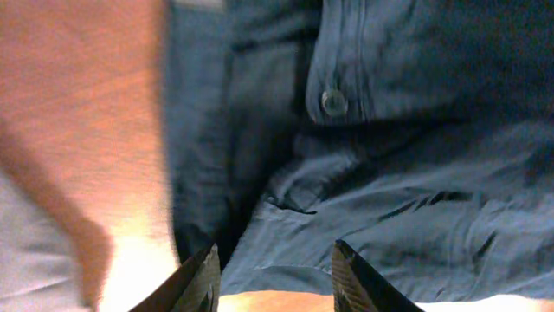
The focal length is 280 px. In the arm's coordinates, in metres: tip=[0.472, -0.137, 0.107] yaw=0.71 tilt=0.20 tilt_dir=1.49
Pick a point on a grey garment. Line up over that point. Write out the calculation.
Grey garment: at (39, 265)
Going straight down, the gripper lands at: (253, 153)
Offset right in the image: about -0.143 m
Offset up in the image: about -0.063 m
Image right, in the arm's axes = (cos(yaw), sin(yaw)) = (cos(0.71), sin(0.71)) = (0.758, 0.652)
Image up, in the arm's axes = (-sin(yaw), cos(yaw)) = (-0.652, 0.758)
Move = offset right * image right + offset up * image up = -0.143 * (0.758, 0.652) + (-0.063) * (-0.652, 0.758) = (-0.067, -0.141) m
New position = tip + move = (0.472, -0.137) + (-0.067, -0.141) = (0.405, -0.278) m
Length of the move = sqrt((-0.067)^2 + (-0.141)^2) = 0.156 m
Lined up before the move (within 0.02 m)? 0.156 >= 0.02, so no
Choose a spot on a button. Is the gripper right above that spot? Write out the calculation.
Button: at (333, 100)
Going straight down, the gripper lands at: (253, 153)
Offset right in the image: about 0.058 m
Offset up in the image: about 0.038 m
Image right, in the arm's axes = (cos(yaw), sin(yaw)) = (cos(0.71), sin(0.71)) = (0.758, 0.652)
Image up, in the arm's axes = (-sin(yaw), cos(yaw)) = (-0.652, 0.758)
Move = offset right * image right + offset up * image up = 0.058 * (0.758, 0.652) + 0.038 * (-0.652, 0.758) = (0.019, 0.067) m
New position = tip + move = (0.472, -0.137) + (0.019, 0.067) = (0.491, -0.070) m
Length of the move = sqrt(0.019^2 + 0.067^2) = 0.070 m
Lined up (within 0.02 m)? 0.070 >= 0.02, so no
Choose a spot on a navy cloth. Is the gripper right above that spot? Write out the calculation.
Navy cloth: at (409, 174)
Going straight down, the gripper lands at: (253, 153)
Offset right in the image: about 0.116 m
Offset up in the image: about -0.015 m
Image right, in the arm's axes = (cos(yaw), sin(yaw)) = (cos(0.71), sin(0.71)) = (0.758, 0.652)
Image up, in the arm's axes = (-sin(yaw), cos(yaw)) = (-0.652, 0.758)
Move = offset right * image right + offset up * image up = 0.116 * (0.758, 0.652) + (-0.015) * (-0.652, 0.758) = (0.098, 0.064) m
New position = tip + move = (0.472, -0.137) + (0.098, 0.064) = (0.570, -0.073) m
Length of the move = sqrt(0.098^2 + 0.064^2) = 0.117 m
Lined up (within 0.02 m)? 0.117 >= 0.02, so no
